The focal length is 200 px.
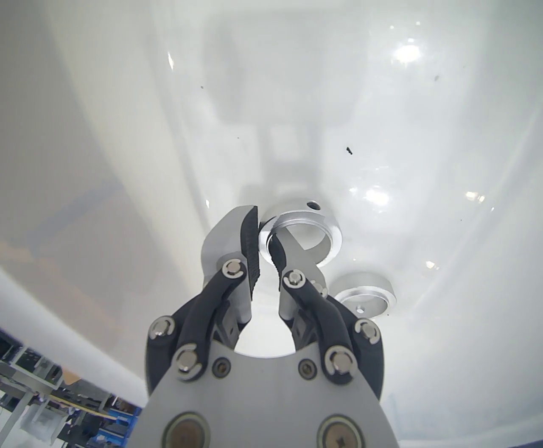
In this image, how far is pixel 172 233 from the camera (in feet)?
0.513

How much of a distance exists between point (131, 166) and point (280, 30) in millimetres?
110

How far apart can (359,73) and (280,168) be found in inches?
2.14

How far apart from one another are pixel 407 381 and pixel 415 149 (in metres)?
0.355

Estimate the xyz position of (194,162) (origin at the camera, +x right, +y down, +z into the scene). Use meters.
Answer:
(-0.042, -0.038, 0.118)

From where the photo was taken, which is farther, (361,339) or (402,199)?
(402,199)

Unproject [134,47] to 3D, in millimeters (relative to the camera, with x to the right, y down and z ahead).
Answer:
(-60, -82, 87)

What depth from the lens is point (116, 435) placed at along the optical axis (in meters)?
3.318

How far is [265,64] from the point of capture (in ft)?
0.280

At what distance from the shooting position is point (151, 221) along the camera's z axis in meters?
0.151

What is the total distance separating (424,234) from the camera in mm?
127

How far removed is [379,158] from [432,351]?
0.249 m

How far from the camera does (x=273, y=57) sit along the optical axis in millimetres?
83

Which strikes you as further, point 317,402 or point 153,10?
point 153,10

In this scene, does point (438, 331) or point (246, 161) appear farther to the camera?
point (438, 331)

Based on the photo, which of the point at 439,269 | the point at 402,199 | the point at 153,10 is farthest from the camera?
the point at 439,269

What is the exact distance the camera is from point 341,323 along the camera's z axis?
7.0 centimetres

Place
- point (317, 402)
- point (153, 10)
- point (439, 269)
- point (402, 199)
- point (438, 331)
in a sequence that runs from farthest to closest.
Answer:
point (438, 331)
point (439, 269)
point (402, 199)
point (153, 10)
point (317, 402)

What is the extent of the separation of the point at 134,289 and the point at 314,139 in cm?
15.3

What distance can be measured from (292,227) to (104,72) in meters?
0.129

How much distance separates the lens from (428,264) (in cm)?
14.2

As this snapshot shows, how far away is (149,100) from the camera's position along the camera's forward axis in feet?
0.328

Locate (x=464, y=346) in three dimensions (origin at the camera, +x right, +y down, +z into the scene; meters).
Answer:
(0.214, 0.128, 0.199)
